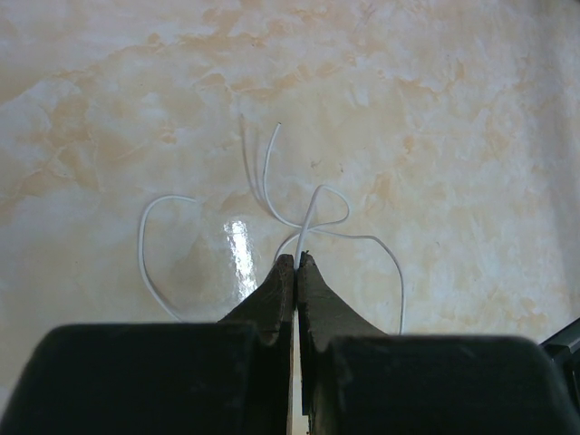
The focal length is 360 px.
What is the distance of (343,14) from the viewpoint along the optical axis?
0.257 meters

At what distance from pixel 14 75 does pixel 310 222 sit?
163 mm

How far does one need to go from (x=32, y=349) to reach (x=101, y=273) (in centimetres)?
3.9

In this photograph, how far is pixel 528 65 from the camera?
40.1cm

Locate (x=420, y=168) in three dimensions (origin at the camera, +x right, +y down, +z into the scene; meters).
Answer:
(0.101, -0.040, 0.284)

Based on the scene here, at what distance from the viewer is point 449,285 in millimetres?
288

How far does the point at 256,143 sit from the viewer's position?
21.0 cm

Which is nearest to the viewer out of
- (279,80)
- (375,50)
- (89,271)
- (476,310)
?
(89,271)

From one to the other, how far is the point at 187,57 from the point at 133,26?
2.9cm

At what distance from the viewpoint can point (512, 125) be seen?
14.52 inches

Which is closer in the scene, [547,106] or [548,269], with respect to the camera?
[548,269]

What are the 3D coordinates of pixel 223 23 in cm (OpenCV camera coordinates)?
(-4.2, -11.4, 20.6)

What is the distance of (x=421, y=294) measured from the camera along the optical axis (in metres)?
0.270

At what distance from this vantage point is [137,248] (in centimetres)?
17.0

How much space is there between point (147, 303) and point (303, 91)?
0.518 ft

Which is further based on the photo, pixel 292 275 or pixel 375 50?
pixel 375 50

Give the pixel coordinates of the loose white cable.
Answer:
(309,218)

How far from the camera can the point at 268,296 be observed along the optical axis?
0.098 metres
